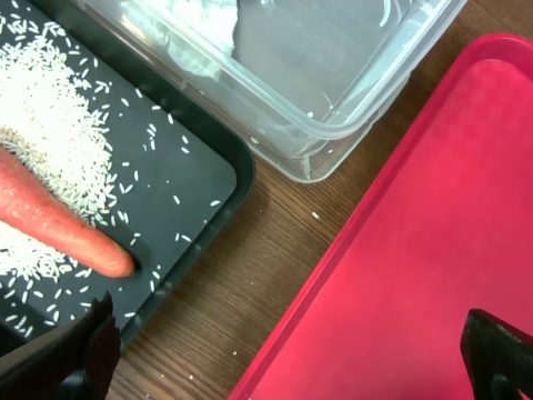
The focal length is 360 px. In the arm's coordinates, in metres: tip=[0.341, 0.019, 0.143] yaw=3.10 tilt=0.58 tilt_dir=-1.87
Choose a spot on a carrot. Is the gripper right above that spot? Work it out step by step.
Carrot: pixel (24, 195)
Spot straight below the gripper: (251, 273)
Gap right in the image ≈ -0.134 m
Gap up in the image ≈ 0.047 m
Image right, in the arm's axes = (cos(yaw), sin(yaw)) = (cos(3.10), sin(3.10)) = (-0.999, 0.042)
Image up, in the arm's axes = (-sin(yaw), cos(yaw)) = (-0.042, -0.999)
Move = gap right × image right + gap up × image up = -0.134 × (-0.999, 0.042) + 0.047 × (-0.042, -0.999) = (0.132, -0.053) m
Goal = tip + move = (0.341, 0.019) + (0.132, -0.053) = (0.473, -0.034) m
Length of the move = √(0.132² + (-0.053)²) = 0.142 m
Lined up (within 0.02 m)? 0.142 ≥ 0.02, so no
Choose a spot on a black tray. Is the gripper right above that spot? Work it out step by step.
Black tray: pixel (190, 190)
Spot straight below the gripper: (251, 273)
Gap right in the image ≈ -0.043 m
Gap up in the image ≈ 0.056 m
Image right, in the arm's axes = (cos(yaw), sin(yaw)) = (cos(3.10), sin(3.10)) = (-0.999, 0.042)
Image up, in the arm's axes = (-sin(yaw), cos(yaw)) = (-0.042, -0.999)
Move = gap right × image right + gap up × image up = -0.043 × (-0.999, 0.042) + 0.056 × (-0.042, -0.999) = (0.041, -0.058) m
Goal = tip + move = (0.341, 0.019) + (0.041, -0.058) = (0.382, -0.039) m
Length of the move = √(0.041² + (-0.058)²) = 0.071 m
Lined up (within 0.02 m)? 0.071 ≥ 0.02, so no
